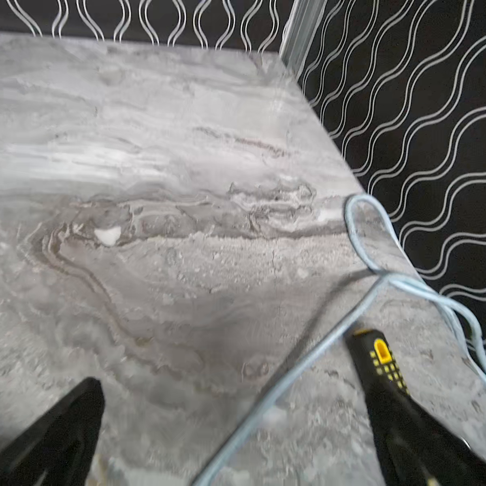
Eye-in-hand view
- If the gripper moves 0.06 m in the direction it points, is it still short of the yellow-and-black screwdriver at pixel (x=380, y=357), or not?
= Yes
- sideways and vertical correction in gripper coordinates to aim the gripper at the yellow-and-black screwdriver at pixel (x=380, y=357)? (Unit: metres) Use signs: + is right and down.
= +0.11, +0.08
